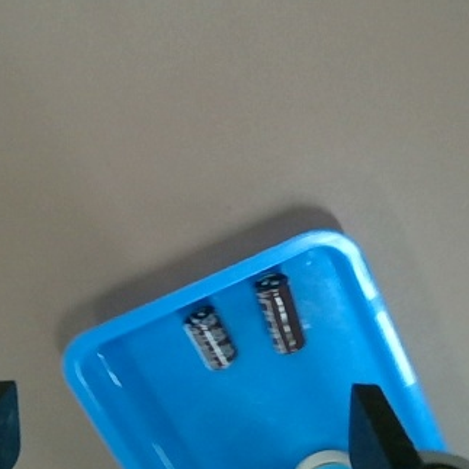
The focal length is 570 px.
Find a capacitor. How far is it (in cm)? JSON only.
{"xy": [204, 325], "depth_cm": 45.6}
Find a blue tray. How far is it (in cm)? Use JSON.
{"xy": [190, 430], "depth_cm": 51.9}
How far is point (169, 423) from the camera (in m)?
0.516
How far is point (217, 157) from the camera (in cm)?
45.1
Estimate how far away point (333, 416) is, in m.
0.519
